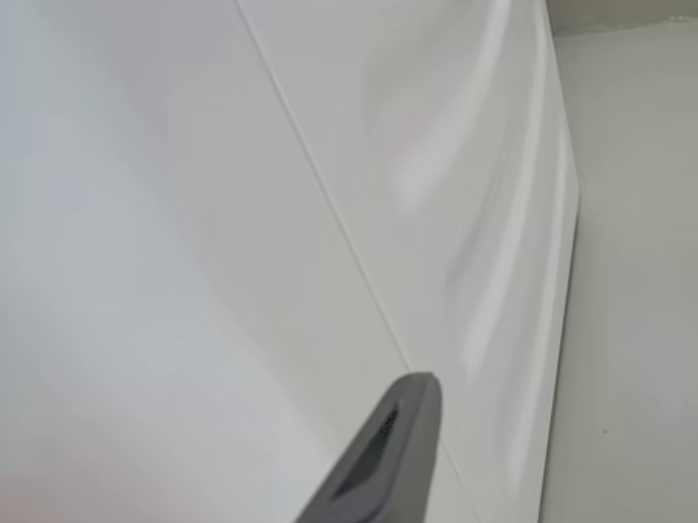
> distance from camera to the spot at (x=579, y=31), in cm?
87.4 cm or so.
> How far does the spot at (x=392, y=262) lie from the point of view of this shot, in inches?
Looks like 10.4 in.
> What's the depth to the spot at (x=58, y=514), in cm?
Roughly 30.4 cm from the viewpoint.
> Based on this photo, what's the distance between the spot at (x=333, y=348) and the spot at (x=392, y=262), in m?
Close to 0.049 m.
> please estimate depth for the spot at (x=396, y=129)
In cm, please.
That's 27.4 cm.
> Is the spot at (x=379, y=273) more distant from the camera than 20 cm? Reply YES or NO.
YES.
